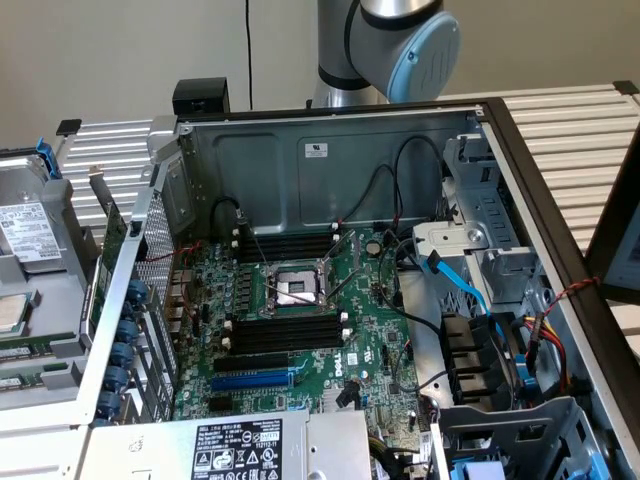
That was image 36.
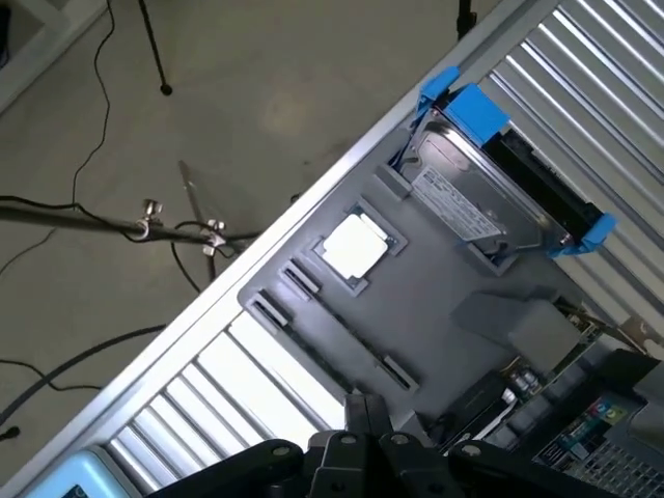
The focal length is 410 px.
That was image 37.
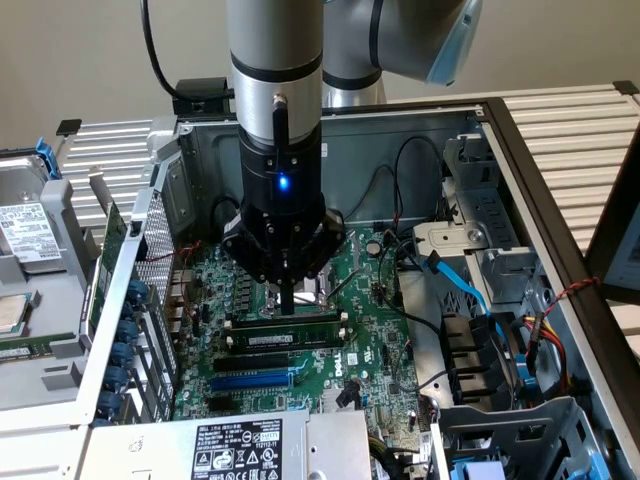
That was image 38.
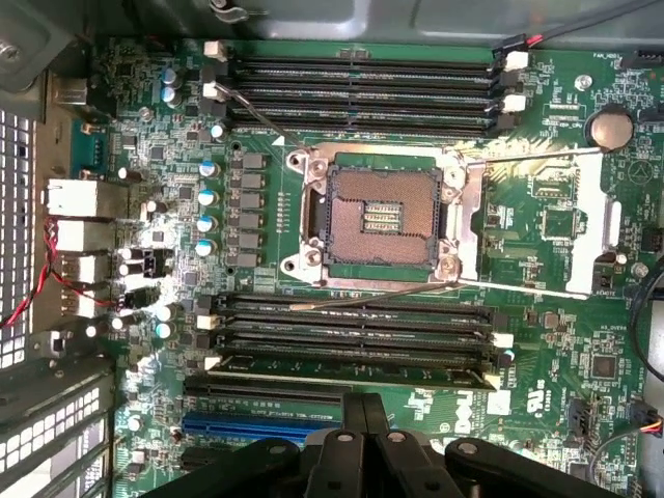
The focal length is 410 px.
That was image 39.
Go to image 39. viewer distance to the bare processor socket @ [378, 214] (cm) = 21.5
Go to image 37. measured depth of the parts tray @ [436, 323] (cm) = 34.4
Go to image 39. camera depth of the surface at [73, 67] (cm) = 20.5
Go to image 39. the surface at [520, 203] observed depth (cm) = 21.3
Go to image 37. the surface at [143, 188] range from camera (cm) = 123.9
